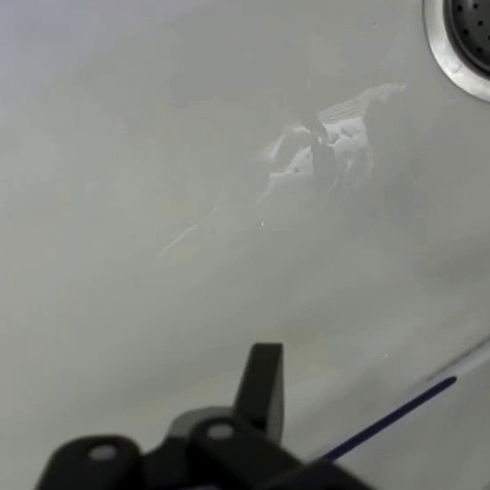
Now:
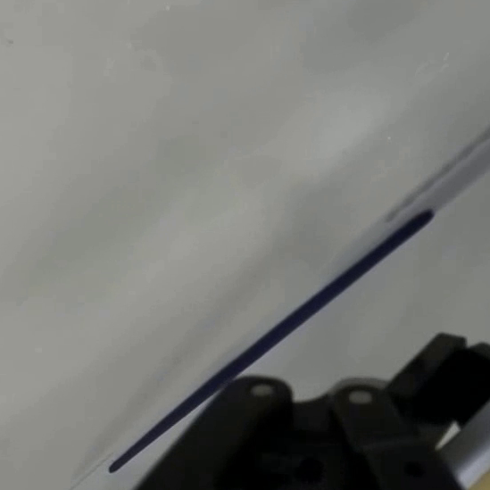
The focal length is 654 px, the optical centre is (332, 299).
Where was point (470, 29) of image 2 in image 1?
out of view
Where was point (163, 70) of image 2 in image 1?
[301, 272]
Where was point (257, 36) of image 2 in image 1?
[372, 267]
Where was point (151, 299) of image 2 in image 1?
hidden
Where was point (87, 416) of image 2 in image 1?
out of view
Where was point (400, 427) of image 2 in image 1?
on the gripper
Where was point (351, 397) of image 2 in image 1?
on the gripper
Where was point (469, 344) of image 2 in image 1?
on the gripper
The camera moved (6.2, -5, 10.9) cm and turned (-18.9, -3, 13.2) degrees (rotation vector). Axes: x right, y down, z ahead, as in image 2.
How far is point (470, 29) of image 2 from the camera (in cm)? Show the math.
In image 1: out of view, so can't triangulate
Depth: about 30.7 cm
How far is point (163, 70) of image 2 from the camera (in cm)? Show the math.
In image 1: (301, 272)
Lens distortion: small
Without the rotation = (301, 272) rotated by (18.9, 3, -13.2) degrees = (302, 51)
Shift in x = 302 - 163 = 139 px
Pixels from centre = 302 - 332 = -30 px
Depth = (focal length * move right - pixels from centre * move ahead) / shift = (654 * 6.2 - (-30) * 10.9) / 139 = (4054.8 - (-327)) / 139 = 4381.8 / 139 = 31.5 cm
